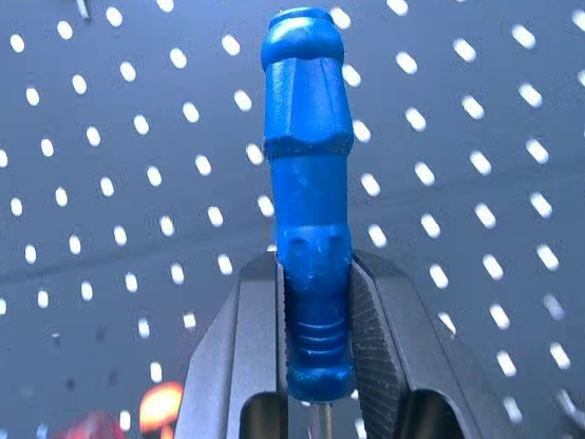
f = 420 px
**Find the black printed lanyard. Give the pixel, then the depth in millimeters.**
I can't find the black printed lanyard in this picture.

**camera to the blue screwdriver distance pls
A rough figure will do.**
~89 millimetres

